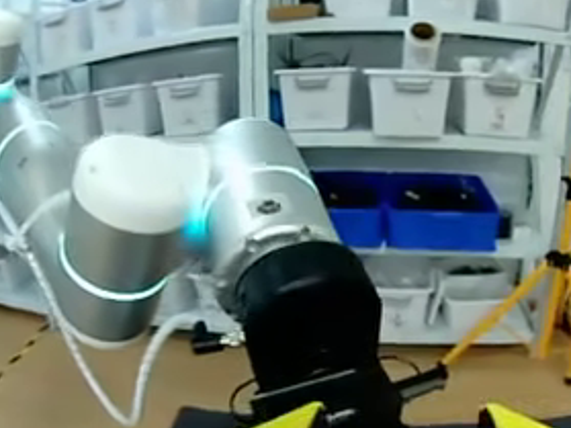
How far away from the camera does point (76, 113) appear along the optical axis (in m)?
1.803

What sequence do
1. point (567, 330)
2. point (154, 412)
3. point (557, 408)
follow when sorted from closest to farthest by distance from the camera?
point (557, 408), point (154, 412), point (567, 330)

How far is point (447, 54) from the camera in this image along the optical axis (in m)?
1.670

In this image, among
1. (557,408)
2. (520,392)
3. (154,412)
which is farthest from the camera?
(154,412)

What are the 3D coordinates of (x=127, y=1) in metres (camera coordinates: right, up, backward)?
(-0.724, 0.889, -1.602)

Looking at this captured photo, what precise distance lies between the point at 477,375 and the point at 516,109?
1088 millimetres

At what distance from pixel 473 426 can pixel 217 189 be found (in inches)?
16.68

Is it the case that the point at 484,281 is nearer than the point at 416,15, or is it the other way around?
the point at 416,15

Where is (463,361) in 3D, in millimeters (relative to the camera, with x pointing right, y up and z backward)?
(746, -636, -1664)

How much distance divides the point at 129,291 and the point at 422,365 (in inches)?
64.20

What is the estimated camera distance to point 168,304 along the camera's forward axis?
6.630 ft

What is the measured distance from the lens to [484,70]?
4.259ft

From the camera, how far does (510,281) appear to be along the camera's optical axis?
1881 mm

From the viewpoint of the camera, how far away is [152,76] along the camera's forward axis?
2144 millimetres

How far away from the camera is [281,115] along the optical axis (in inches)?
65.92

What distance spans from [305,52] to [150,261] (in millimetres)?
1754

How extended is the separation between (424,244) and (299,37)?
1077 mm

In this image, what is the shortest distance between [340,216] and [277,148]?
1.224 meters

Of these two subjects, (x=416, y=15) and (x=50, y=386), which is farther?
(x=50, y=386)

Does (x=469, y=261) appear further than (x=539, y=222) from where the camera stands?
Yes

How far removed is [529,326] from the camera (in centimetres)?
164.4

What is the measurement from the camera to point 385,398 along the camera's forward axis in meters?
0.201

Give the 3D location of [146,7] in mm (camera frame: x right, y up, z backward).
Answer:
(-643, 867, -1638)
